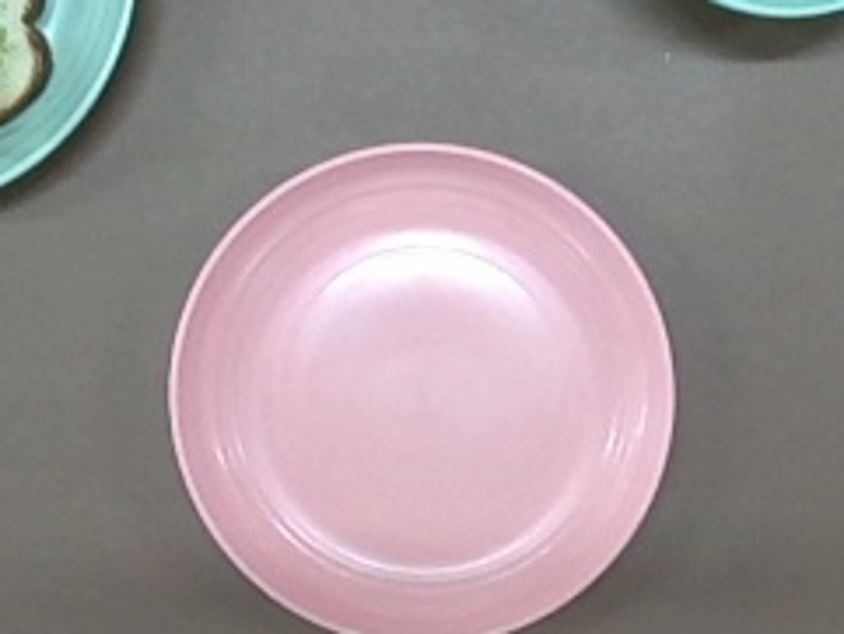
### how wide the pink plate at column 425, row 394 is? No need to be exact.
20 cm

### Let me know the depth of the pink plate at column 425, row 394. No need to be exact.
55 cm

